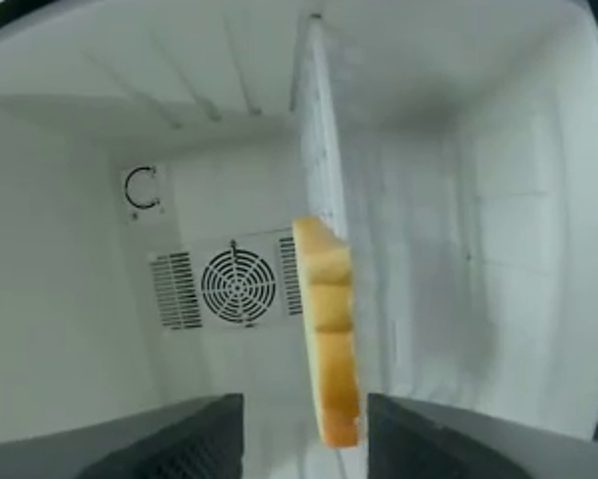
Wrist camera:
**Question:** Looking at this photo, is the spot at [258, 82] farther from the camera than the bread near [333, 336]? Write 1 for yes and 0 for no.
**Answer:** 1

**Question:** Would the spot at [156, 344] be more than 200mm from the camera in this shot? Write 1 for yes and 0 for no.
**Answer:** 1

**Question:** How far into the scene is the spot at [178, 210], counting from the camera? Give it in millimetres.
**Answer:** 307

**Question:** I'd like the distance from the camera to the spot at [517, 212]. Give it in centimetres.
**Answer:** 21.7

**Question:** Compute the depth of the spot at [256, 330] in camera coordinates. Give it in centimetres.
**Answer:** 32.0

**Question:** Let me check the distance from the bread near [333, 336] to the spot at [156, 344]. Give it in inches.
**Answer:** 10.7

